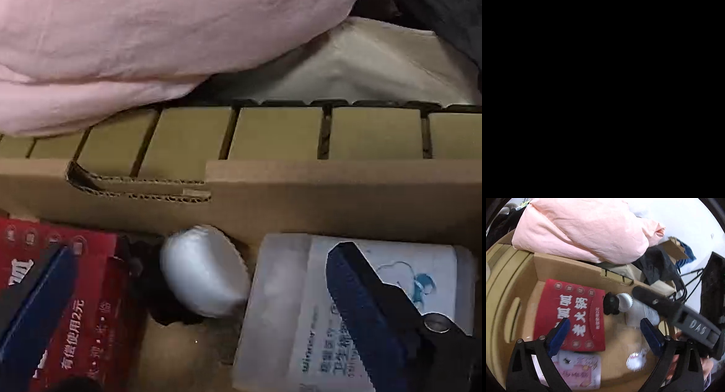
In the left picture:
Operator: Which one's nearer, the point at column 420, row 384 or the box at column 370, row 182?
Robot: That would be the point at column 420, row 384.
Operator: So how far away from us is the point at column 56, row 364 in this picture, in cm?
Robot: Roughly 14.9 centimetres.
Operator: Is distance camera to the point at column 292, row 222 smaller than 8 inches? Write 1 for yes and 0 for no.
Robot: 1
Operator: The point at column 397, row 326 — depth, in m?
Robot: 0.079 metres.
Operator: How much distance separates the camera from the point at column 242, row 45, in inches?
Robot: Close to 7.2 inches.
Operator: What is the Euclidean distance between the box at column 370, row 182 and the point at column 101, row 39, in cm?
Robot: Just about 14.3 centimetres.
